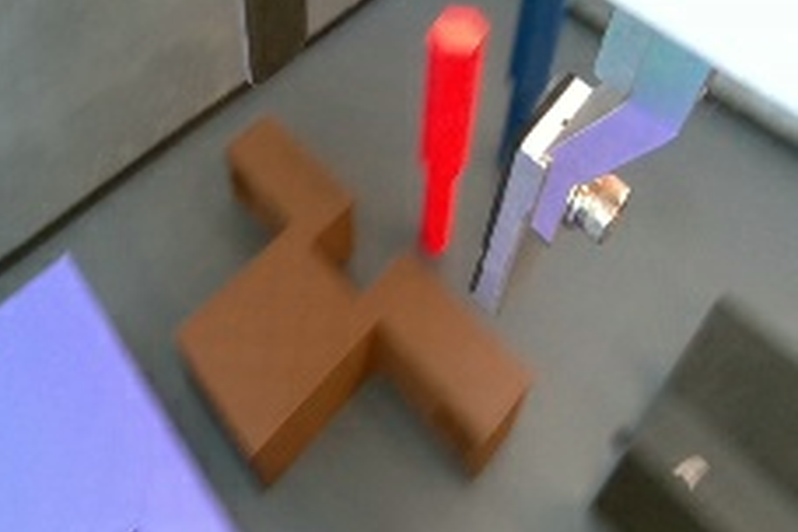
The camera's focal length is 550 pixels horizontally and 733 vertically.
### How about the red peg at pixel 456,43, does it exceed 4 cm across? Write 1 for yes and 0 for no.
0

